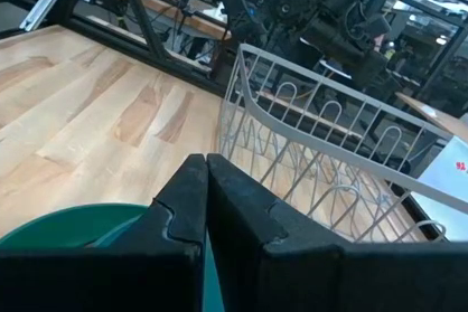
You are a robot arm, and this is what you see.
> Tell me how much farther the gripper must advance to line up with the green plate seen at [76, 228]. Round it.
11 cm.
> Which way is the green plate seen at [76, 228] from the gripper, left or right?
Left.
> Which way in the onboard image, up or down, gets the tool pointing at the green plate seen at [76, 228]?
Down.
